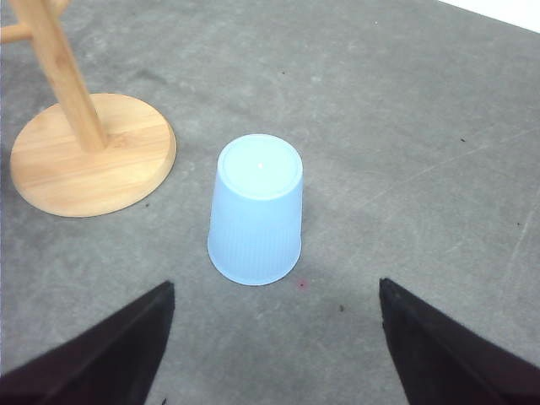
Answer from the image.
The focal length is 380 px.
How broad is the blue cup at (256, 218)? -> Approx. 0.065 metres.
